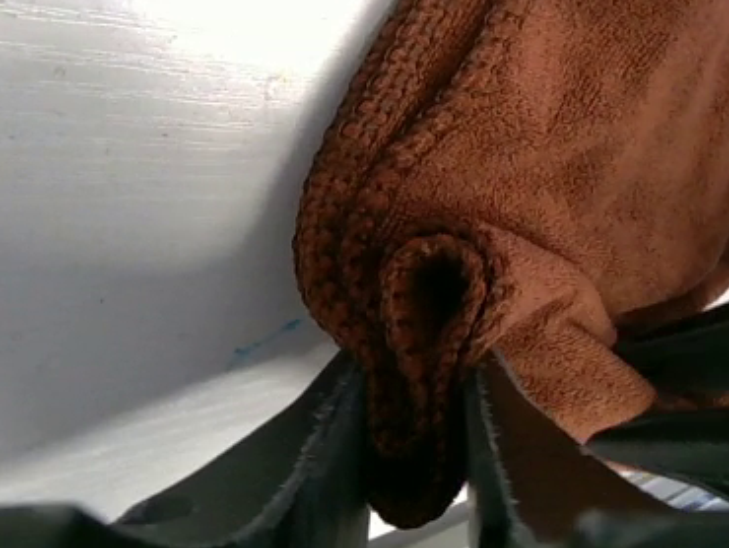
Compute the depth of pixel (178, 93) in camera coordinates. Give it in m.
around 0.110m

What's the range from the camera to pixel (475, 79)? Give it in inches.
around 4.8in

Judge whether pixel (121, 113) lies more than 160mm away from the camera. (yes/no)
no

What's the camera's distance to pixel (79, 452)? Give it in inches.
around 5.6in

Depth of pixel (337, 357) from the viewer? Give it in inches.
around 5.1in

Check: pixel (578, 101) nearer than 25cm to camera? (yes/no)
yes

